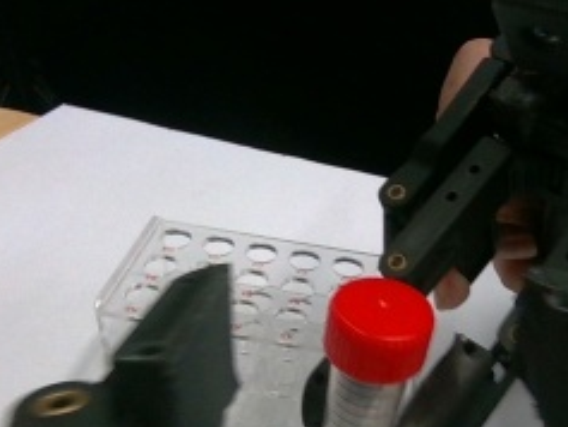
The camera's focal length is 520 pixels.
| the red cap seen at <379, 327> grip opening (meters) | 0.020 |
